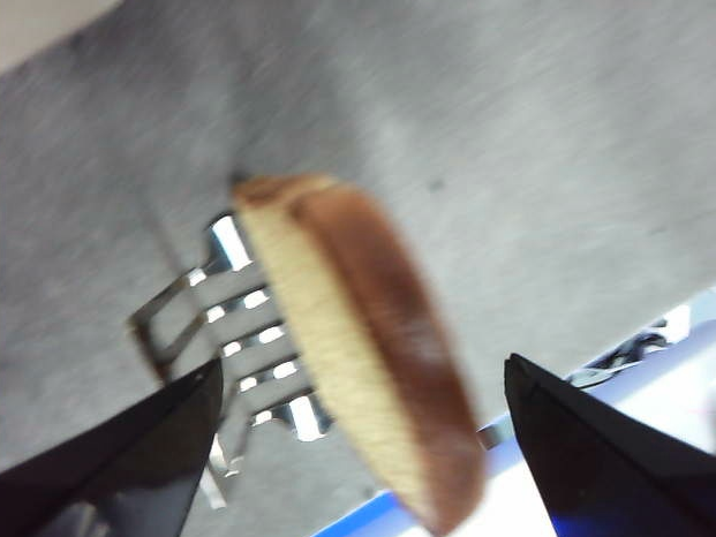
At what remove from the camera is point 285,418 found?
261 millimetres

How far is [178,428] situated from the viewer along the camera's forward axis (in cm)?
10.3

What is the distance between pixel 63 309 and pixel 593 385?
27.4cm

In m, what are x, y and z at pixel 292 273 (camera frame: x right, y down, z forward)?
(-0.022, 0.002, 0.176)

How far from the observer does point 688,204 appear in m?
0.28

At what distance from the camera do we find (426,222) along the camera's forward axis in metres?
0.26

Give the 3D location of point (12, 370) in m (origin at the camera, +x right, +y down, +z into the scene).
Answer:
(-0.153, 0.045, 0.234)

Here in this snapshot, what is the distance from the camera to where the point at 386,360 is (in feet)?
0.38

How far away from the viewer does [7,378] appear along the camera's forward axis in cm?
23.4

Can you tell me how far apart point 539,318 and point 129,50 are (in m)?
0.23

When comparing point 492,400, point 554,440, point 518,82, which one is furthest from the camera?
point 492,400

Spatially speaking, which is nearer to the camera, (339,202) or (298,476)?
(339,202)

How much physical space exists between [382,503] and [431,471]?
17.8 centimetres

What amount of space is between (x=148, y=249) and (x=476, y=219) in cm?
15.6

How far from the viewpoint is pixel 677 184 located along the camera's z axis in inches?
11.03

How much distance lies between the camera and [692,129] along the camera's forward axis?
276 millimetres

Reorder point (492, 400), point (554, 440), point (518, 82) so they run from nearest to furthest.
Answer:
1. point (554, 440)
2. point (518, 82)
3. point (492, 400)

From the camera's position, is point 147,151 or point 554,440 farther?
point 147,151

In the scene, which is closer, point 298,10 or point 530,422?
point 530,422

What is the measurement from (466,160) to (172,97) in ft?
0.45

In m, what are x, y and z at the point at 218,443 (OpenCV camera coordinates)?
(-0.068, 0.085, 0.257)

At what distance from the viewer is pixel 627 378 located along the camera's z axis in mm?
300

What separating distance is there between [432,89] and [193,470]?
199 millimetres
